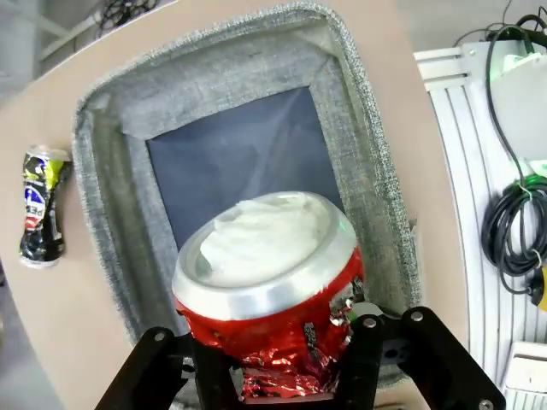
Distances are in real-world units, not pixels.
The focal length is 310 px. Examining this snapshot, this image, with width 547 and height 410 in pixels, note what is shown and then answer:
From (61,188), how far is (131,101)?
0.153m

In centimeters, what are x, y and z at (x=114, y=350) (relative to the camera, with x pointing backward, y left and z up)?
(-32.3, 19.9, -17.6)

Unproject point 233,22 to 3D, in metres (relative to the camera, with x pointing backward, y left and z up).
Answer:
(-0.184, 0.027, 0.127)

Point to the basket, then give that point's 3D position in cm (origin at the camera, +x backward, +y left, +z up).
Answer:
[214, 95], at (-26.0, 5.3, 10.2)

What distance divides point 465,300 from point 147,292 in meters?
0.309

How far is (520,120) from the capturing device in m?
0.305

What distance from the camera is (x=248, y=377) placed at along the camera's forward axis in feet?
0.275

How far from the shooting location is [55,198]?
28.3cm

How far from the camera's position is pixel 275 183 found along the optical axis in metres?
0.269

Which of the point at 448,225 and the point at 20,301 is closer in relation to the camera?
the point at 448,225

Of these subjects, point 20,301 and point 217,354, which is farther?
point 20,301

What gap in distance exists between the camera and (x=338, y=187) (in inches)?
10.32

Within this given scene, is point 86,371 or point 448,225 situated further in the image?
point 86,371

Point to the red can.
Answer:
(271, 282)

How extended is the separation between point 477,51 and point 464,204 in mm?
231

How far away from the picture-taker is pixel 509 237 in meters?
0.365

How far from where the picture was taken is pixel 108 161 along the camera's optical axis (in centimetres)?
24.2

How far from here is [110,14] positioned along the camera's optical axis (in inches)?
43.10

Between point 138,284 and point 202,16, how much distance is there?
26.5 centimetres
